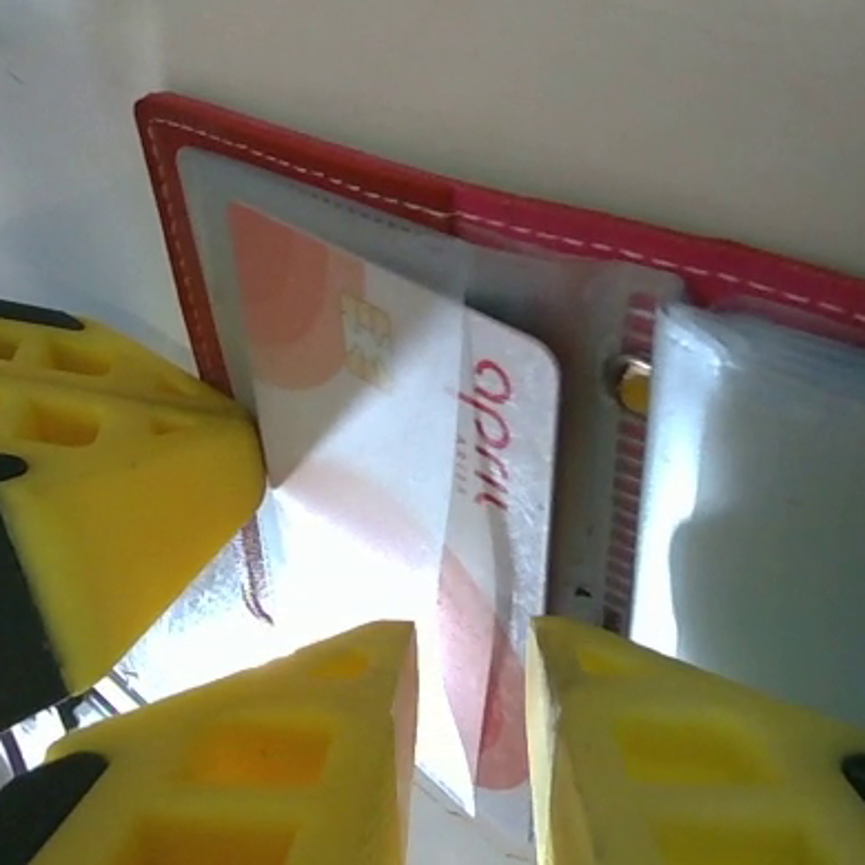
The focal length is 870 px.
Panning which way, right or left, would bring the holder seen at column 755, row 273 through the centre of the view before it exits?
Right

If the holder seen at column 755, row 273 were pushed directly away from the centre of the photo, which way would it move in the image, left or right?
Right

